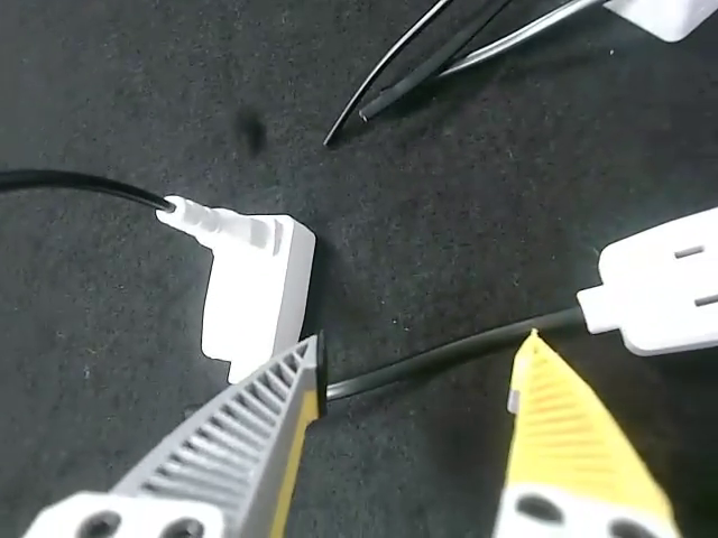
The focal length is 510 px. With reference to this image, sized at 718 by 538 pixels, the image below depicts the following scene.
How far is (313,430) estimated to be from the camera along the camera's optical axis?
0.527ft

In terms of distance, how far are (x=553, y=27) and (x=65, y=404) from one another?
0.739ft

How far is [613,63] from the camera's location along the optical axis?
6.22 inches

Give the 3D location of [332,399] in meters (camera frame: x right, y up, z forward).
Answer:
(-0.004, -0.043, 0.160)

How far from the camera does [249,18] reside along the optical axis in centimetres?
22.2

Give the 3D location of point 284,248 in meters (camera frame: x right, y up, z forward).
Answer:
(-0.020, 0.005, 0.163)

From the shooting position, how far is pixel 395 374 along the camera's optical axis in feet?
0.508

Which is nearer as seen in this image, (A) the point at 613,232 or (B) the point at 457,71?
(A) the point at 613,232

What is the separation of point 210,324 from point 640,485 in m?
0.126

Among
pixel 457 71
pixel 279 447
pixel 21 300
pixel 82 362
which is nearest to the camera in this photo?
pixel 279 447

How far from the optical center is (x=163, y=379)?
7.39 inches

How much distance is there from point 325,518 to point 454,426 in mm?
48

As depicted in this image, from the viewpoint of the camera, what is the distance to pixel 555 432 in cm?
9.8

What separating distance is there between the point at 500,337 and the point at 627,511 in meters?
0.071

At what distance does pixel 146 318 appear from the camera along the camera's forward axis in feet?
0.650

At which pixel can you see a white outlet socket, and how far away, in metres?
(670, 290), 0.119 metres

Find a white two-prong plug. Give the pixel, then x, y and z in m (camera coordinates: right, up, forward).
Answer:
(255, 293), at (-0.029, -0.010, 0.161)

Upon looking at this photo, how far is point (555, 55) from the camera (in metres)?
0.165

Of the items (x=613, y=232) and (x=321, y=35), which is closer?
(x=613, y=232)
